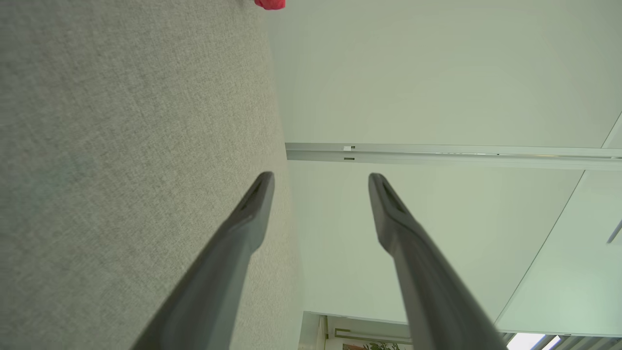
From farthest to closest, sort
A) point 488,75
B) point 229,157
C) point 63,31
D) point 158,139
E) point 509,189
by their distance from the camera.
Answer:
point 509,189, point 488,75, point 229,157, point 158,139, point 63,31

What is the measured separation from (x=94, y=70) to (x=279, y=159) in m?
0.293

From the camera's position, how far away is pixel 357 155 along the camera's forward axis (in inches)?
29.94

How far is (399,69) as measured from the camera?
61.2 cm

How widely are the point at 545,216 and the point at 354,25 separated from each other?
0.828 m

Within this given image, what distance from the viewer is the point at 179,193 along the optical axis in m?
0.169

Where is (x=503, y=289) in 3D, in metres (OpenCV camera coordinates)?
(0.766, 0.483, 0.909)

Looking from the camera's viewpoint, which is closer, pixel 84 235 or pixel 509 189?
pixel 84 235

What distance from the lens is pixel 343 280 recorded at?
3.525ft

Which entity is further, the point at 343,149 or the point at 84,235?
the point at 343,149

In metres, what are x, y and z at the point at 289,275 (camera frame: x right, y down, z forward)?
(-0.043, 0.221, 0.488)

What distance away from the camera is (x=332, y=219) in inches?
35.96

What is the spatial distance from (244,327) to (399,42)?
0.658m

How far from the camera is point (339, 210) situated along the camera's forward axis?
885mm

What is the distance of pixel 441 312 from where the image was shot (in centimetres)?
5.7

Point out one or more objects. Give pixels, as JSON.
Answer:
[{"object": "red scrap", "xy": [269, 4]}]

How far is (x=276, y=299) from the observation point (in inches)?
15.88

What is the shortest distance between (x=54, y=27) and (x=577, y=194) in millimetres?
1081
